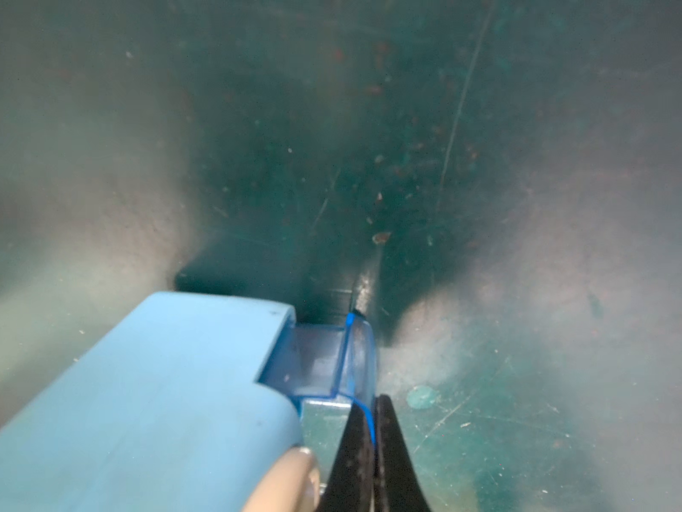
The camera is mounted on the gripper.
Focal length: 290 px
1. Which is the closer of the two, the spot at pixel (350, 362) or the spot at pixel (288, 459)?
the spot at pixel (288, 459)
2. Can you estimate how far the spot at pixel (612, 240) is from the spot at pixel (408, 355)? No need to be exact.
72 millimetres
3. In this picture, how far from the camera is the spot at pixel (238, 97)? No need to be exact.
73 millimetres
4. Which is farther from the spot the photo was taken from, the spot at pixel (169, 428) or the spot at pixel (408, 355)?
the spot at pixel (408, 355)
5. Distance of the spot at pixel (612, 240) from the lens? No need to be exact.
74 millimetres
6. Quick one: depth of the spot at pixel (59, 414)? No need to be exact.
71 millimetres
